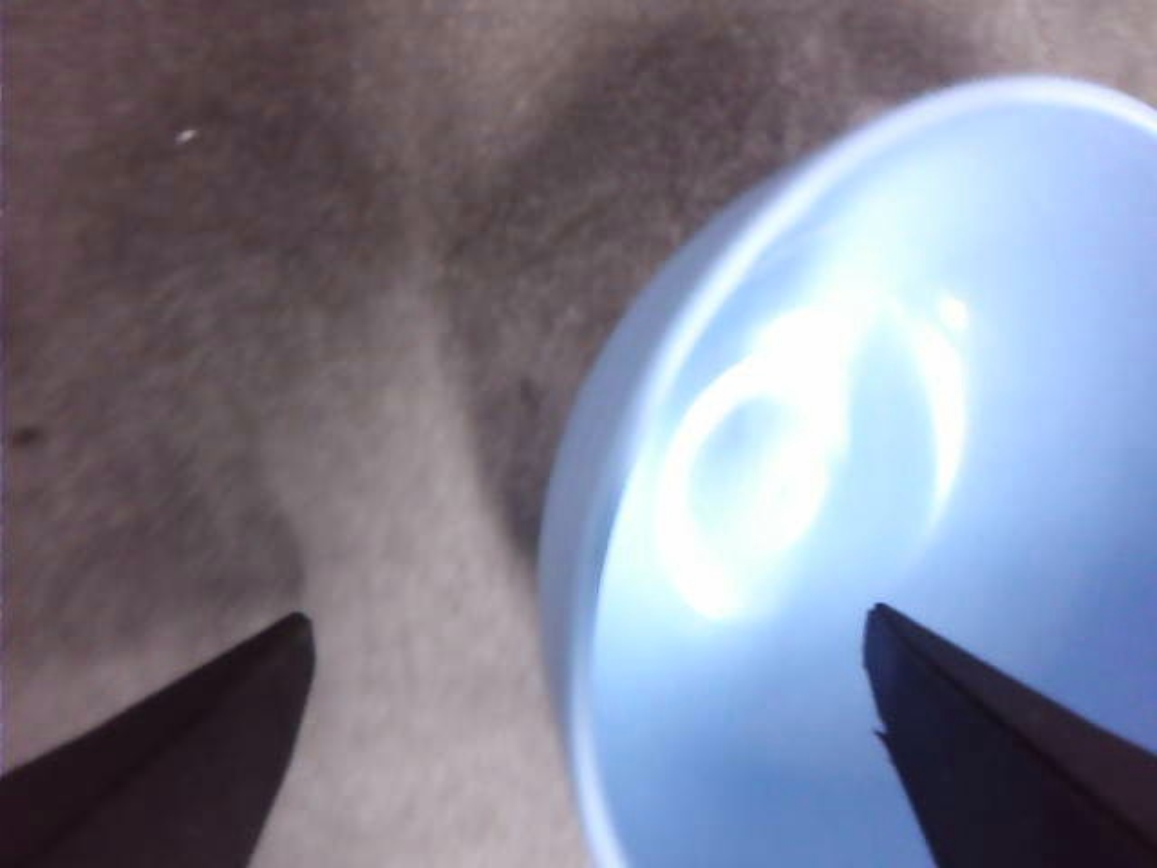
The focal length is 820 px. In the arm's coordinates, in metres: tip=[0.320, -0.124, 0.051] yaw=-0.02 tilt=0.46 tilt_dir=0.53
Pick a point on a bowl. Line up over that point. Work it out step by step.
Bowl: pixel (868, 454)
Where the gripper would land: (529, 573)
Error right in the picture ≈ 0.067 m
Error up in the picture ≈ 0.020 m
Picture right, in the arm's axes = (cos(yaw), sin(yaw)) = (cos(-0.02), sin(-0.02)) = (1.000, -0.020)
Picture up, in the arm's axes = (-sin(yaw), cos(yaw)) = (0.020, 1.000)
Move = error right · picture right + error up · picture up = 0.067 · (1.000, -0.020) + 0.020 · (0.020, 1.000) = (0.067, 0.019) m
Target = tip + move = (0.320, -0.124) + (0.067, 0.019) = (0.387, -0.105) m
Length of the move = √(0.067² + 0.019²) = 0.070 m
Already lined up (within 0.02 m)? 0.070 ≥ 0.02, so no
